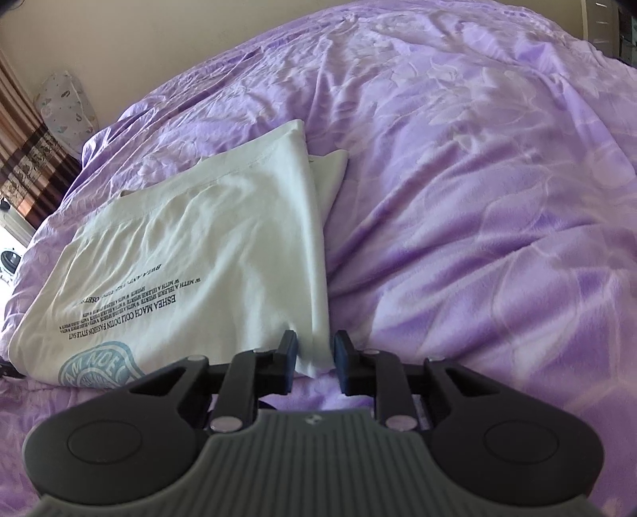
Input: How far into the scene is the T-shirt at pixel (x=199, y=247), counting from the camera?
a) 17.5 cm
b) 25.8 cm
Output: b
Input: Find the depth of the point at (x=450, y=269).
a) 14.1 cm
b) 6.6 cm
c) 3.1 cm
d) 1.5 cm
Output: a
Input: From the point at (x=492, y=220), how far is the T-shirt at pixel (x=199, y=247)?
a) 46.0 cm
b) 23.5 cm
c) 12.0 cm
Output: b
